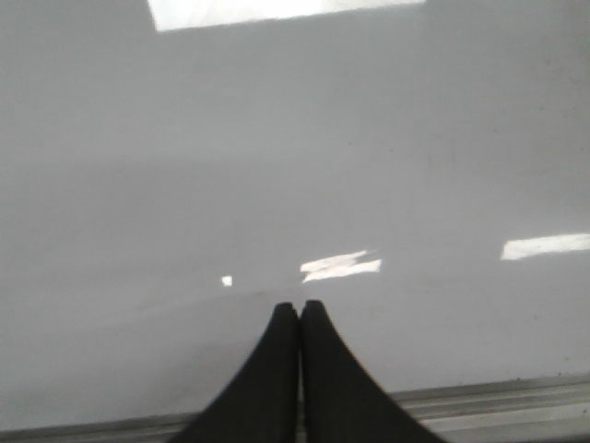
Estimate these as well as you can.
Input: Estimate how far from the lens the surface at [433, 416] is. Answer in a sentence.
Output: The surface at [433, 416] is at a depth of 5.9 in.
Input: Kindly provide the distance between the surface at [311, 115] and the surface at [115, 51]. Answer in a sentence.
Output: The actual distance between the surface at [311, 115] and the surface at [115, 51] is close to 2.8 in.
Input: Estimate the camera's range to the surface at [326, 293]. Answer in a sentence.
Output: The image puts the surface at [326, 293] at a depth of 6.2 in.
